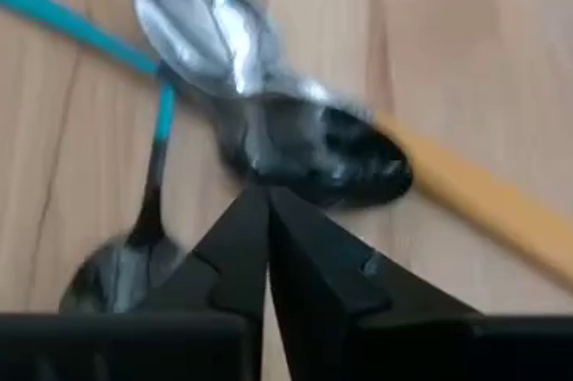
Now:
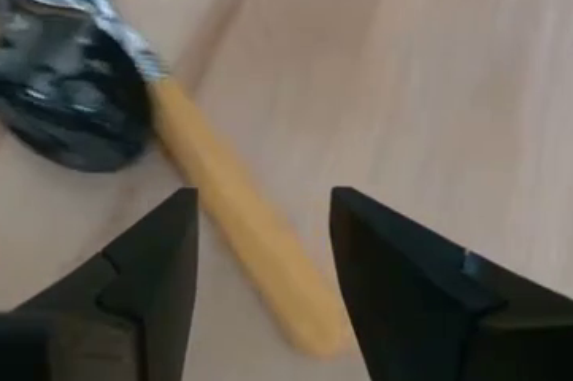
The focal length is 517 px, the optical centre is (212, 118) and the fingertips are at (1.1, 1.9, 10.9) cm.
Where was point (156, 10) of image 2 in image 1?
[325, 64]
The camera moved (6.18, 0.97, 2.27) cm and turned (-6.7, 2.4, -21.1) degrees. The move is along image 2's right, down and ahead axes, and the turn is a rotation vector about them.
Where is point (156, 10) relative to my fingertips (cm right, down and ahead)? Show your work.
Same point in image 1: (325, 64)
Lens distortion: small
Corrected for the turn = (325, 64) rotated by (6.7, -2.4, 21.1) degrees = (327, 45)
Shift in x = 327 - 156 = 171 px
Pixels from centre = 327 - 212 = 115 px
Depth = (focal length * move right - pixels from centre * move ahead) / shift = (517 * 6.18 - 115 * 2.27) / 171 = (3195.06 - 261.05) / 171 = 2934.01 / 171 = 17.2 cm
Right of the camera = (x - centre x) * depth / focal length = (156 - 212) * 17.2 / 517 = -1.9 cm
Down from the camera = (y - centre y) * depth / focal length = (10 - 118) * 17.2 / 517 = -3.6 cm
From the fingertips = (right, down, depth) - fingertips = (-1.9, -3.6, 17.2) - (1.1, 1.9, 10.9) = (-3.0, -5.5, 6.3) cm
Is that point where the fingertips would close? no
